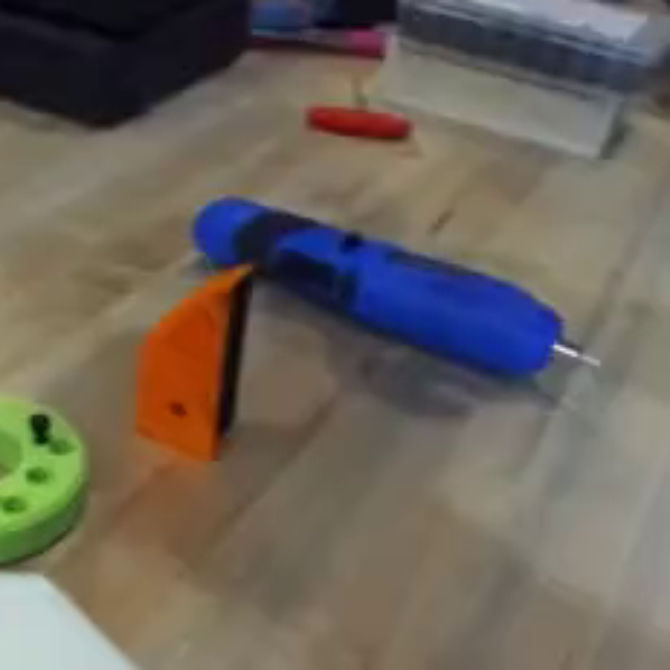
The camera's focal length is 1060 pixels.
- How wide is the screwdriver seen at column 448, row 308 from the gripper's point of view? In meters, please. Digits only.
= 0.041
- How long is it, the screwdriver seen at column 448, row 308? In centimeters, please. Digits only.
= 22.9
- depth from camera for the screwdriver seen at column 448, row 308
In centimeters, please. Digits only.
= 52.0
